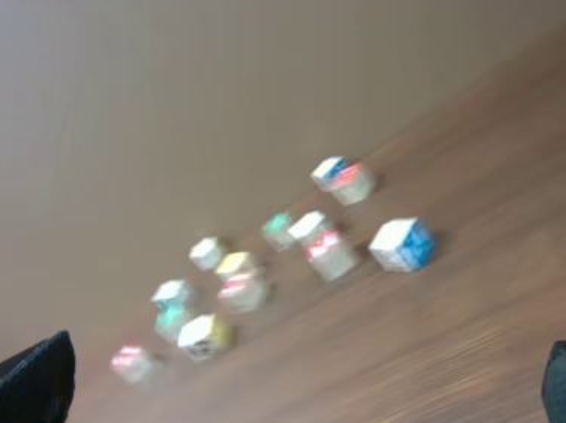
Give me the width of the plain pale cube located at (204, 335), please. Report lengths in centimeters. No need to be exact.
5 cm.
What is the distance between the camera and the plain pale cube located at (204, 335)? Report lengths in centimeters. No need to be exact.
48 cm.
